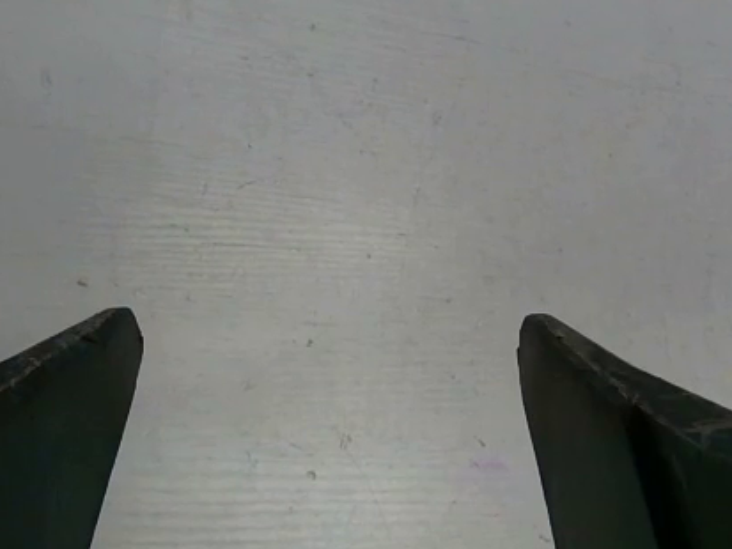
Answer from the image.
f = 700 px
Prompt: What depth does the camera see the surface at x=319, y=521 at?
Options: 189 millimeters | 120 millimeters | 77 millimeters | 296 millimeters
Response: 296 millimeters

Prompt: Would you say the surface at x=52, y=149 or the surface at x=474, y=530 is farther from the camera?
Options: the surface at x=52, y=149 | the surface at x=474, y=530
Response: the surface at x=474, y=530

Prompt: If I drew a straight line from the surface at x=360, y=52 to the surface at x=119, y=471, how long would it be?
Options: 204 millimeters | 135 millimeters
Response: 204 millimeters

